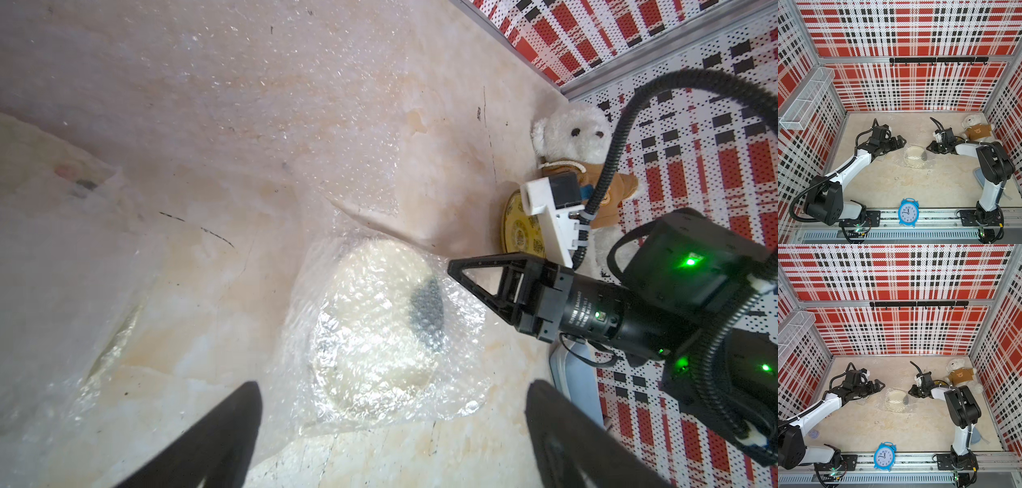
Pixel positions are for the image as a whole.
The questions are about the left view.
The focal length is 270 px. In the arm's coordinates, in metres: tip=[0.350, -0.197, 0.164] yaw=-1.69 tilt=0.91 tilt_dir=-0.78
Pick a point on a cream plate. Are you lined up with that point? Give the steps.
Cream plate: at (370, 320)
Where the gripper would land, going straight down: (274, 345)
Offset right in the picture ≈ 0.087 m
Offset up in the picture ≈ 0.014 m
Picture right, in the arm's axes = (cos(yaw), sin(yaw)) = (cos(-1.69), sin(-1.69)) = (-0.119, -0.993)
Picture up, in the arm's axes = (-sin(yaw), cos(yaw)) = (0.993, -0.119)
Move = offset right * picture right + offset up * picture up = 0.087 * (-0.119, -0.993) + 0.014 * (0.993, -0.119) = (0.004, -0.088) m
New position = tip + move = (0.350, -0.197) + (0.004, -0.088) = (0.354, -0.285) m
Length of the move = sqrt(0.004^2 + (-0.088)^2) = 0.088 m
Lined up (within 0.02 m)? 0.088 >= 0.02, so no
